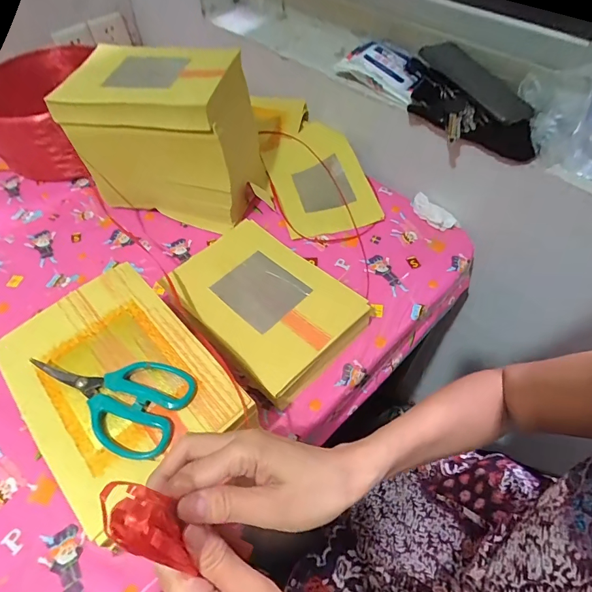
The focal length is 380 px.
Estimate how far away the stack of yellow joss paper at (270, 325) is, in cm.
51.0
